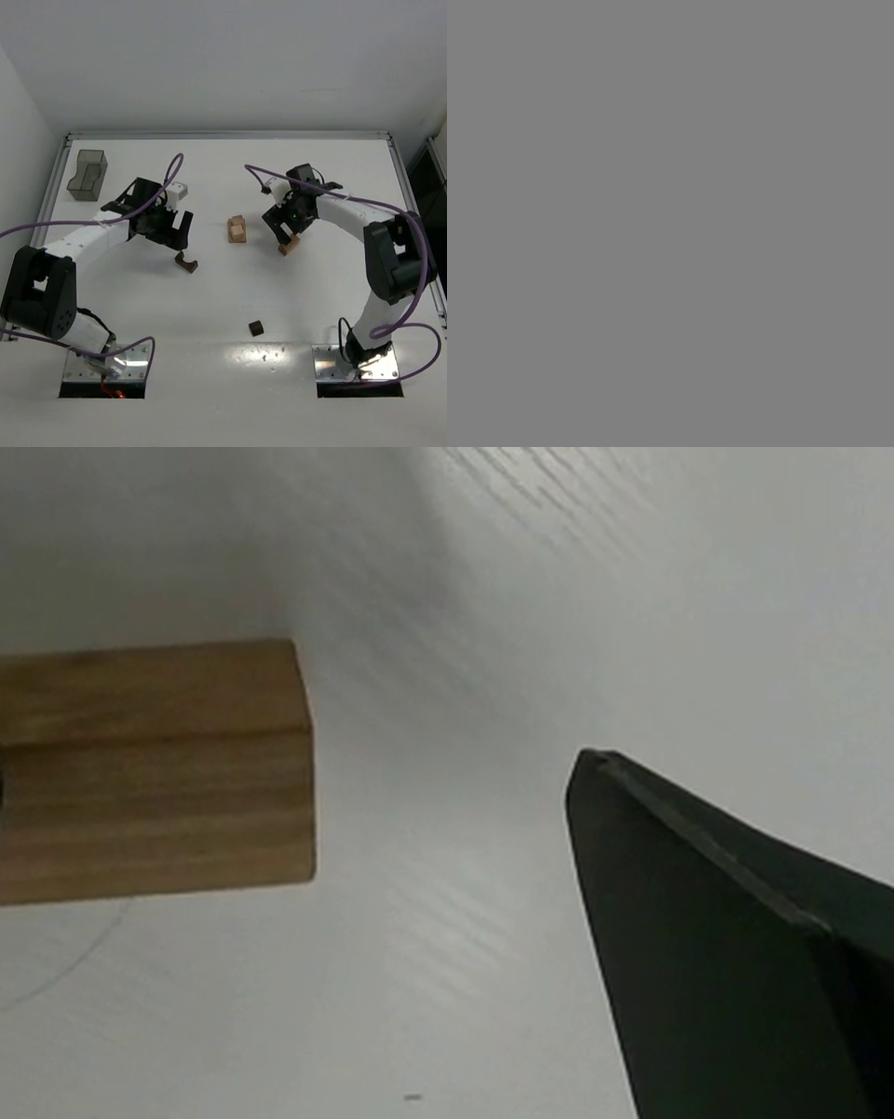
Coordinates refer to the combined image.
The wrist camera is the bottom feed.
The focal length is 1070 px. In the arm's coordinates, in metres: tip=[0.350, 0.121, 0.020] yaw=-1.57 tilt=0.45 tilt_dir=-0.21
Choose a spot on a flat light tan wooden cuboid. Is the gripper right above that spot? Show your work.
Flat light tan wooden cuboid: at (128, 771)
Going straight down, the gripper lands at: (268, 750)
Gap right in the picture ≈ -0.020 m
Gap up in the picture ≈ -0.002 m
Picture right, in the arm's axes = (cos(yaw), sin(yaw)) = (cos(-1.57), sin(-1.57)) = (0.001, -1.000)
Picture up, in the arm's axes = (-sin(yaw), cos(yaw)) = (1.000, 0.001)
Move = gap right × picture right + gap up × picture up = -0.020 × (0.001, -1.000) + (-0.002) × (1.000, 0.001) = (-0.002, 0.020) m
Goal = tip + move = (0.350, 0.121) + (-0.002, 0.020) = (0.348, 0.141) m
Distance to move = √((-0.002)² + 0.020²) = 0.02010 m
Lined up (within 0.02 m)? 0.02010 ≥ 0.02, so no
